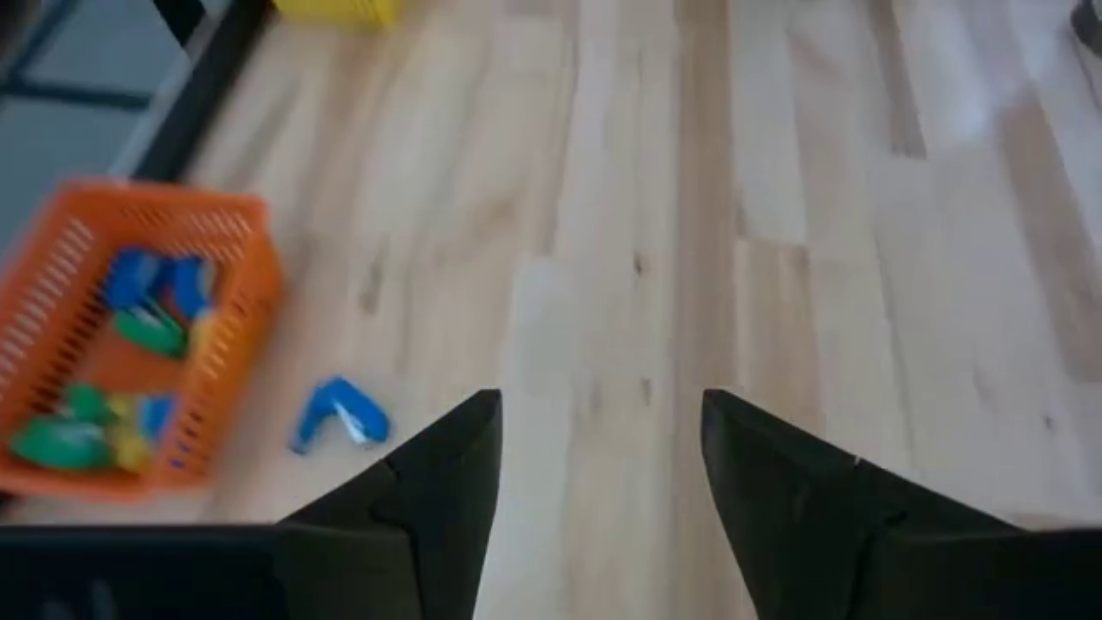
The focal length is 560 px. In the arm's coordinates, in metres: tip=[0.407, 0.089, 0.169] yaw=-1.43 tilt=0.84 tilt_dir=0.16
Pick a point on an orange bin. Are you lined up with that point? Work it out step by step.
Orange bin: at (62, 347)
Spot straight below the gripper: (583, 532)
Offset right in the image ≈ -0.272 m
Offset up in the image ≈ 0.086 m
Image right, in the arm's axes = (cos(yaw), sin(yaw)) = (cos(-1.43), sin(-1.43)) = (0.140, -0.990)
Image up, in the arm's axes = (-sin(yaw), cos(yaw)) = (0.990, 0.140)
Move = offset right * image right + offset up * image up = -0.272 * (0.140, -0.990) + 0.086 * (0.990, 0.140) = (0.047, 0.281) m
Target = tip + move = (0.407, 0.089) + (0.047, 0.281) = (0.454, 0.370) m
Distance to move = sqrt(0.047^2 + 0.281^2) = 0.285 m
Lined up (within 0.02 m)? 0.285 >= 0.02, so no
